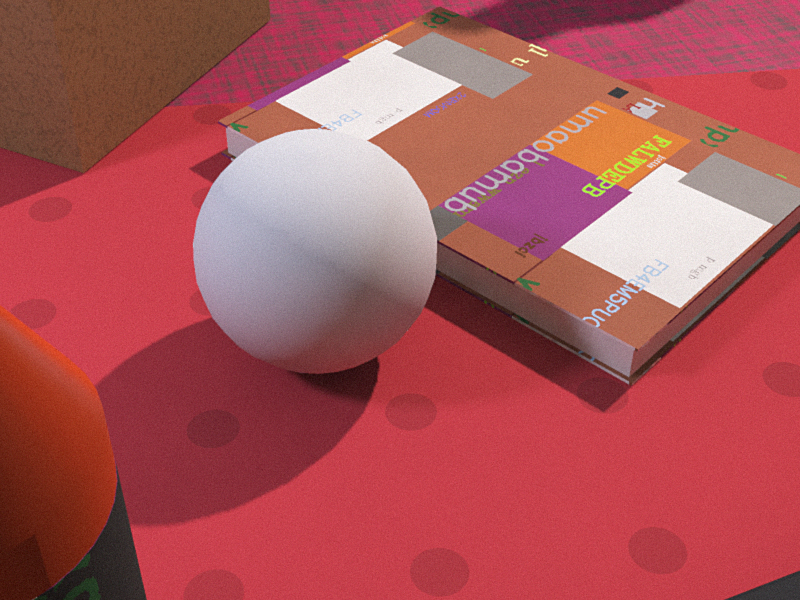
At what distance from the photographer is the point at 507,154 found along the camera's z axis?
399 millimetres

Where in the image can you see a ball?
[315,251]

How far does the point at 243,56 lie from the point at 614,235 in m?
0.189

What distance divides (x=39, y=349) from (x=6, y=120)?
252mm

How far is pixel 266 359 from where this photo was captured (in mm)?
317

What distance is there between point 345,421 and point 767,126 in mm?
213

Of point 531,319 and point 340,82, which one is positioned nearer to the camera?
point 531,319

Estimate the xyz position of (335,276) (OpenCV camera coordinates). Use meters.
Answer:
(-0.016, -0.006, 0.296)

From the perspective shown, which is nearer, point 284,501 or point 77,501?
point 77,501

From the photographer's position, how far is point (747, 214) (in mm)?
374

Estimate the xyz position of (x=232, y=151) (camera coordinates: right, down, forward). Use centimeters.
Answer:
(-5.9, -5.3, 42.1)

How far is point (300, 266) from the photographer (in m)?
0.294

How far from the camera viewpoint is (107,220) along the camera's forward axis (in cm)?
39.4

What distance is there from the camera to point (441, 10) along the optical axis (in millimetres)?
479

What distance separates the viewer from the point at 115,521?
0.201 metres

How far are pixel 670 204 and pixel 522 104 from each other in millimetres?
74

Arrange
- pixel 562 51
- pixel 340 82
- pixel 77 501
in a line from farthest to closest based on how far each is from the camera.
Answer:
pixel 562 51 → pixel 340 82 → pixel 77 501

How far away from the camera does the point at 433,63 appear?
446 mm
